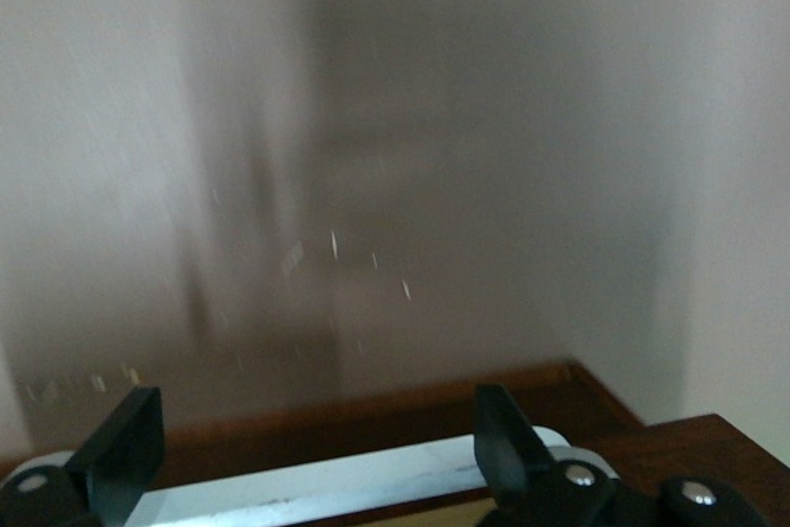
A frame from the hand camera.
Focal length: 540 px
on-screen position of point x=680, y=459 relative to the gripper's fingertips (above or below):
below
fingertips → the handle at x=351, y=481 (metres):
0.029
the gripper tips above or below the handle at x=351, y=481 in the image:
above
